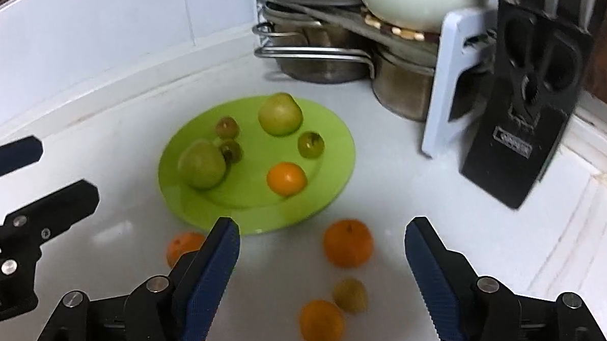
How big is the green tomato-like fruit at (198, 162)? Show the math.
Actual size: about 4.8 cm
Edges: (184, 150), (220, 182)
Apparent size = sqrt((220 - 184)^2 + (182 - 150)^2) = 48 px
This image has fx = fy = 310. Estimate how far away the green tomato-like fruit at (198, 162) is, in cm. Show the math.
Distance = focal length * actual size / apparent size = 310 * 4.8 / 48 = 31.0 cm
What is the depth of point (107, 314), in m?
0.060
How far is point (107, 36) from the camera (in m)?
0.414
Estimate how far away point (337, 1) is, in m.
0.389
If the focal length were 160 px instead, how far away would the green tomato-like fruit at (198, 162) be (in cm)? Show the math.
Distance = focal length * actual size / apparent size = 160 * 4.8 / 48 = 16.0 cm
